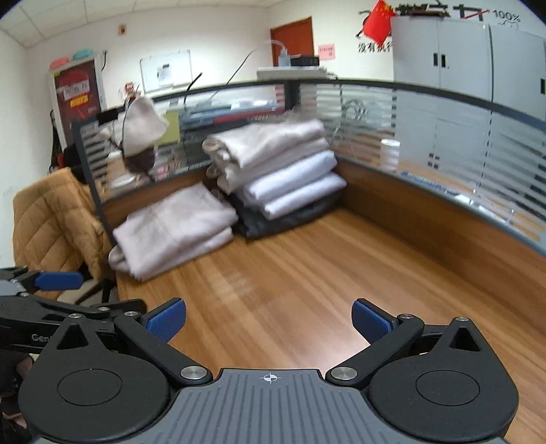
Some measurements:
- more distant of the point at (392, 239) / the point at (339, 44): The point at (339, 44).
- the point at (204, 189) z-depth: 593 millimeters.
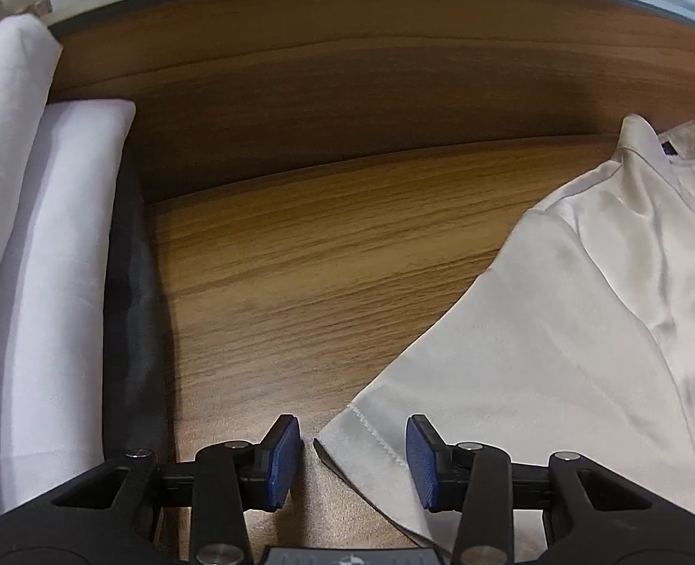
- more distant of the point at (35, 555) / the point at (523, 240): The point at (523, 240).
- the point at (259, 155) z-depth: 280 millimeters.
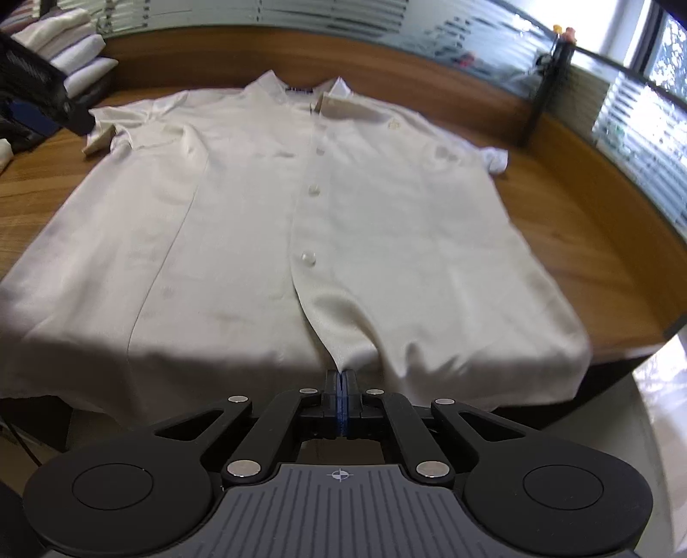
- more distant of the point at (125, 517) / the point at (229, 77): The point at (229, 77).
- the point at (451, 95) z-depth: 593 millimeters.
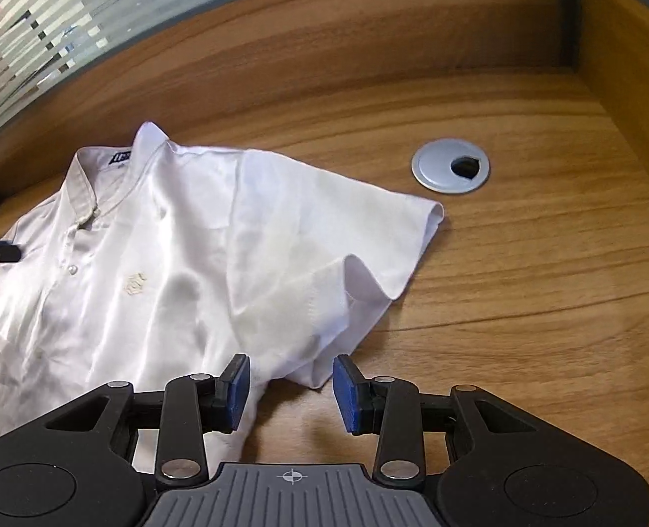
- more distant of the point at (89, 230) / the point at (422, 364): The point at (89, 230).
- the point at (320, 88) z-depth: 350 millimeters.
